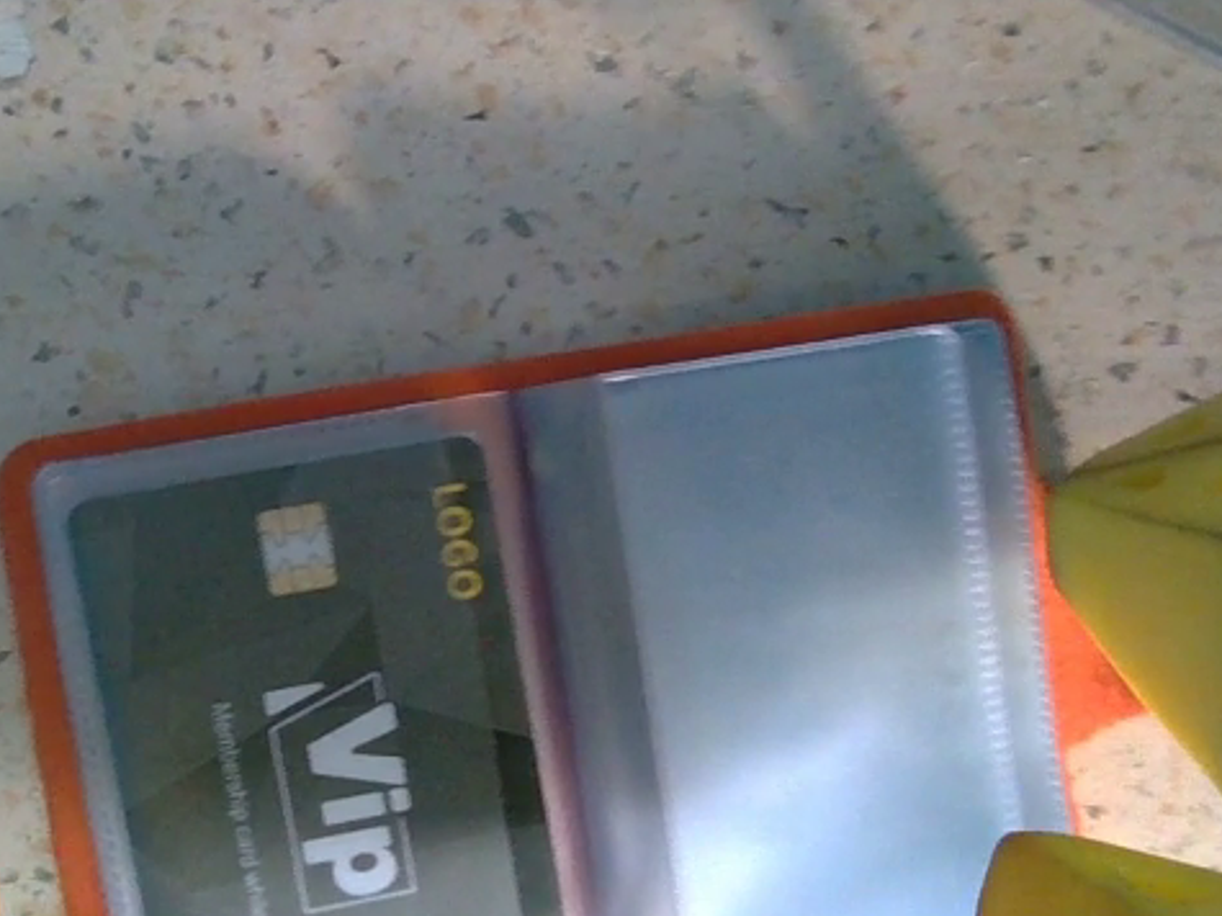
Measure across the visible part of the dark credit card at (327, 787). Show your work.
Physical span ≈ 5.3 cm
Endpoints: (129, 822), (534, 751)
Span in the image = √((534 - 129)² + (822 - 751)²) = 411 px
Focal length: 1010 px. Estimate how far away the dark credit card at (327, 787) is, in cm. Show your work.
Distance from the camera = focal length · physical span / span in the image = 1010 · 5.3 / 411 = 13.0 cm
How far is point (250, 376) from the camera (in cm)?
13.8
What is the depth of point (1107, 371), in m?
0.154
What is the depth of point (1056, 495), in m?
0.127
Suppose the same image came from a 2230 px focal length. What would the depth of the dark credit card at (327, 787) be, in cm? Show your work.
Distance from the camera = focal length · physical span / span in the image = 2230 · 5.3 / 411 = 28.8 cm
